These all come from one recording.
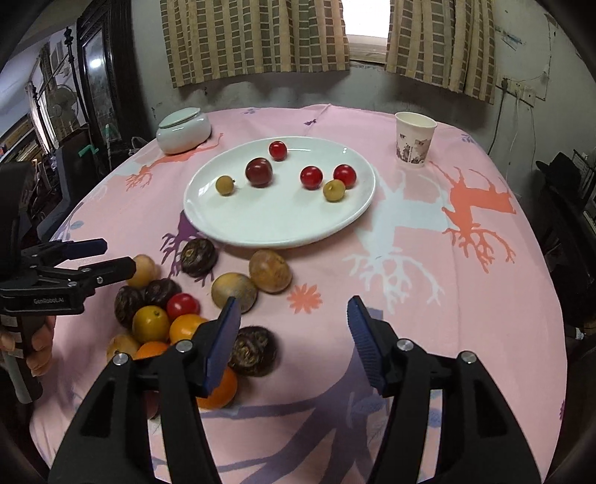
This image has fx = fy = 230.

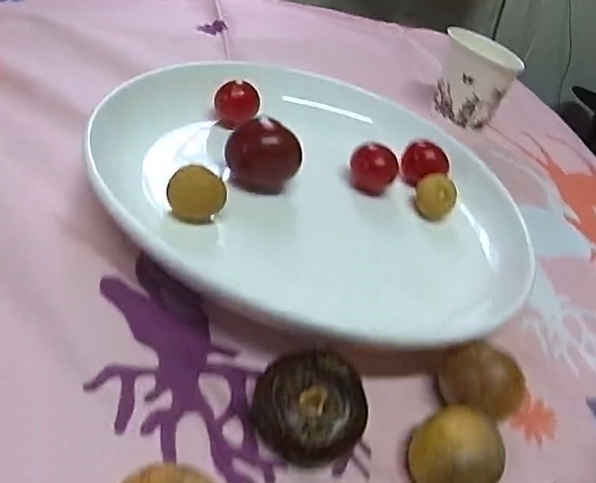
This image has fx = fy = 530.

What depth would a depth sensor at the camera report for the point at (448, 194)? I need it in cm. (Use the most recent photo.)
31.5

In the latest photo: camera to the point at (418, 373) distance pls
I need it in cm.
23.5

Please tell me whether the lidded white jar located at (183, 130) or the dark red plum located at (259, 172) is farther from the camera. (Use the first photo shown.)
lidded white jar

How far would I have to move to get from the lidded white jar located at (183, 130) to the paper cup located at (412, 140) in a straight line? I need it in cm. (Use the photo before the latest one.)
46.1

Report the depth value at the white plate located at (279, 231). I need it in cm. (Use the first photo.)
25.9

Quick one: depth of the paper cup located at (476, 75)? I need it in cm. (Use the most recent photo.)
42.1

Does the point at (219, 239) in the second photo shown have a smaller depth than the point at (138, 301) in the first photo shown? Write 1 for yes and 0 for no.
0

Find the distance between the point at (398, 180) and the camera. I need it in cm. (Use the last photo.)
34.9

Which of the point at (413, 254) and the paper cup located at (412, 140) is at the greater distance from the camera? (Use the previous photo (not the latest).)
paper cup located at (412, 140)

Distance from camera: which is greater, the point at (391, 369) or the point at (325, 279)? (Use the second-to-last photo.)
point at (325, 279)

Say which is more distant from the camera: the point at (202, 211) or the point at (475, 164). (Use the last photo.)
point at (475, 164)

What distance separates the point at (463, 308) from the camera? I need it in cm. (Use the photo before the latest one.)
17.1

